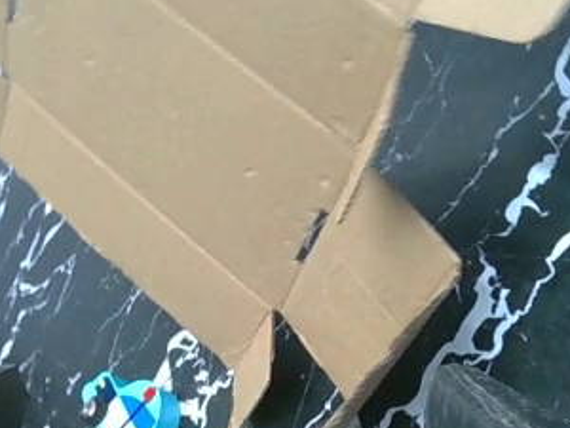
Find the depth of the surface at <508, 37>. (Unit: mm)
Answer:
It's 190 millimeters away.
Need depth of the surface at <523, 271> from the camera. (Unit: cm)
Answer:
The camera is 26.7 centimeters from the surface at <523, 271>.
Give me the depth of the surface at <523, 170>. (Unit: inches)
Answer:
I'd estimate 11.2 inches.
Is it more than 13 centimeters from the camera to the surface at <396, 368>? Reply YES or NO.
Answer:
YES
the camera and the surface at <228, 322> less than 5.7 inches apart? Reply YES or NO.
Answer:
NO
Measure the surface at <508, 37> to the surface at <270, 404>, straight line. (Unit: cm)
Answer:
Roughly 19.4 centimeters in a straight line.
